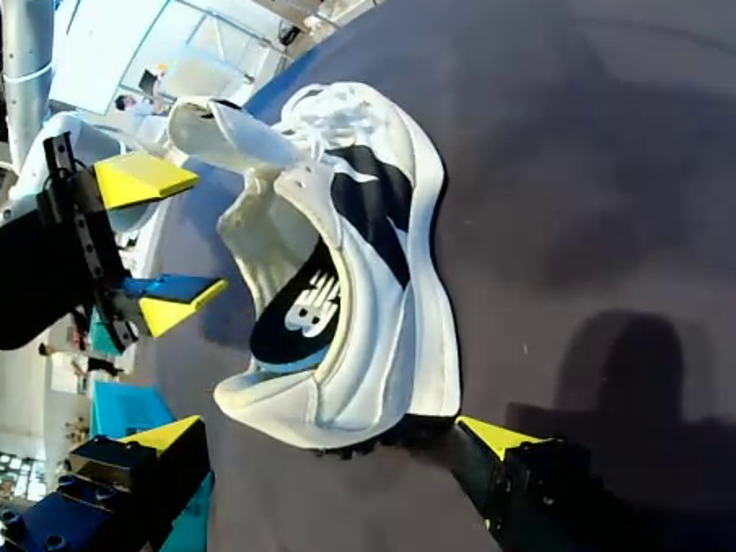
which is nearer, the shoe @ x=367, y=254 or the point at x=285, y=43 The shoe @ x=367, y=254, it seems.
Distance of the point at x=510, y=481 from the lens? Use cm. Maybe 6.5 centimetres.
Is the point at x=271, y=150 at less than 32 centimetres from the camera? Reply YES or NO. YES.
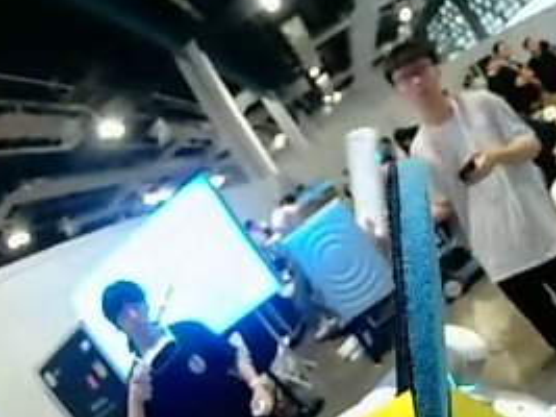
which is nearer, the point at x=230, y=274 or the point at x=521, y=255 The point at x=521, y=255, it seems.
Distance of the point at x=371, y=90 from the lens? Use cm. Maybe 692.4 centimetres.
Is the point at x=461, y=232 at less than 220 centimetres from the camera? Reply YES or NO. YES.
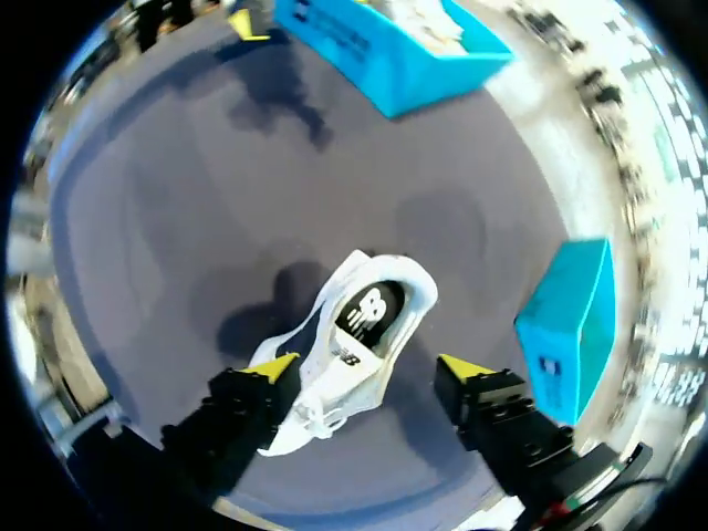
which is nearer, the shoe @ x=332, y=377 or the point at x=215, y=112 The shoe @ x=332, y=377, it seems.
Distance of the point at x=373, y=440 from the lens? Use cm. Maybe 28.9 centimetres.
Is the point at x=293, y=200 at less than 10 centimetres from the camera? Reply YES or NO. NO.
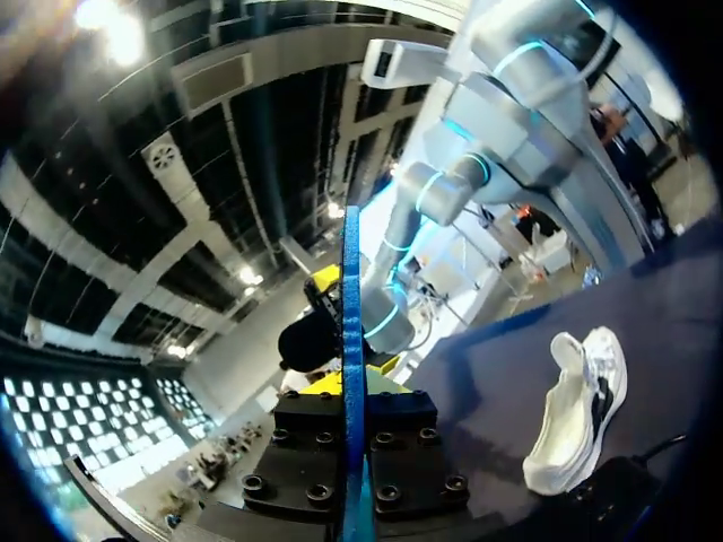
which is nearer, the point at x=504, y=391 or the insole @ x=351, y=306 The insole @ x=351, y=306, it seems.
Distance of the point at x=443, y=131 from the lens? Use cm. Maybe 62.8 centimetres.
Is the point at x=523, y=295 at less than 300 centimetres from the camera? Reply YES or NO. YES.
